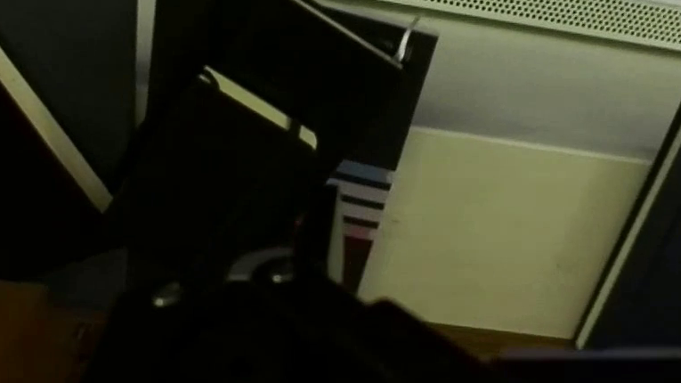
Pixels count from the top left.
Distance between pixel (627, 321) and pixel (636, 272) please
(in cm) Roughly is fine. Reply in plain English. The actual distance between pixel (627, 321) and pixel (636, 272) is close to 4 cm.
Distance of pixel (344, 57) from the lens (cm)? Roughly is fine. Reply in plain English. By my estimate, pixel (344, 57) is 30 cm from the camera.
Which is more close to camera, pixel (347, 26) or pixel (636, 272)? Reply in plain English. Between pixel (347, 26) and pixel (636, 272), the one closer to the camera is pixel (347, 26).
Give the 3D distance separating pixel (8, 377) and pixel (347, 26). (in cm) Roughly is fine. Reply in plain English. Going straight from pixel (8, 377) to pixel (347, 26) covers 23 cm.
